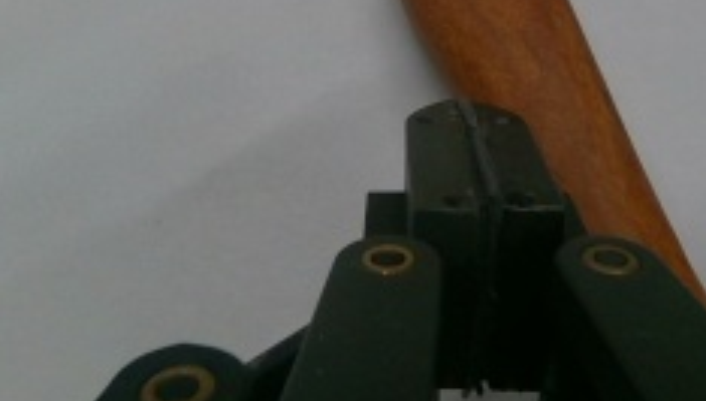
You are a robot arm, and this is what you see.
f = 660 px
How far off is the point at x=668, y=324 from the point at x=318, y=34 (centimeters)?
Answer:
9.7
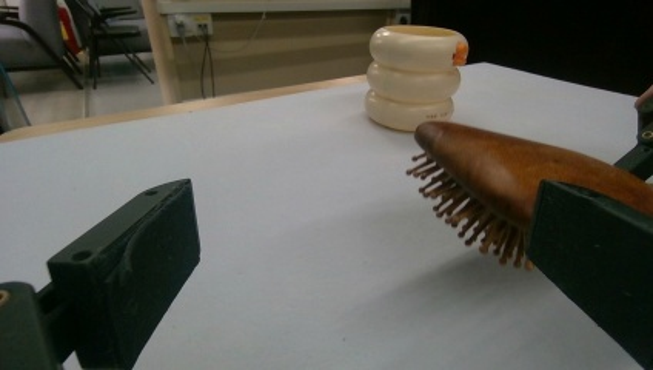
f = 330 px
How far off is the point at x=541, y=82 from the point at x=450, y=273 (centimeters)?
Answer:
52.1
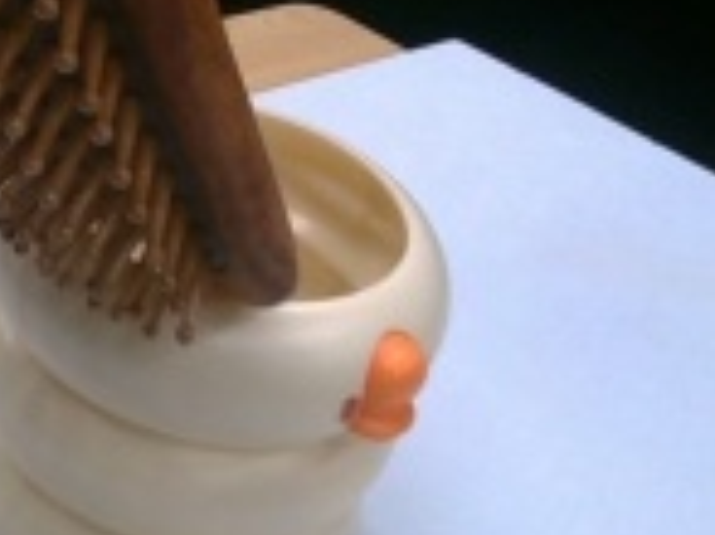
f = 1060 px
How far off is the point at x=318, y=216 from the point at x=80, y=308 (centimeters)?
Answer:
7.9
